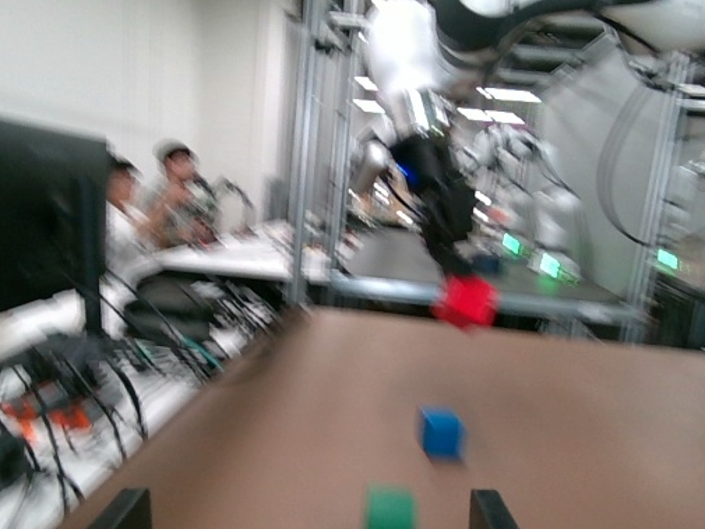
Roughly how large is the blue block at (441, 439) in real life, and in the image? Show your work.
Real size ≈ 7.1 cm
Opposite edges: (440, 461), (443, 409)
Size in the image = √((443 − 440)² + (461 − 409)²) = 52 px
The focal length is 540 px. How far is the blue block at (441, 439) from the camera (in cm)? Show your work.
Depth = focal length × real size / size in the image = 540 × 7.1 / 52 = 73.7 cm
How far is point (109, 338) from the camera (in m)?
1.041
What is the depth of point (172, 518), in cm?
57.0
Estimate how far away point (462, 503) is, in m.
0.646
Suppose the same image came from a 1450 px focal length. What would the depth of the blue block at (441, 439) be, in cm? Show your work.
Depth = focal length × real size / size in the image = 1450 × 7.1 / 52 = 198.0 cm
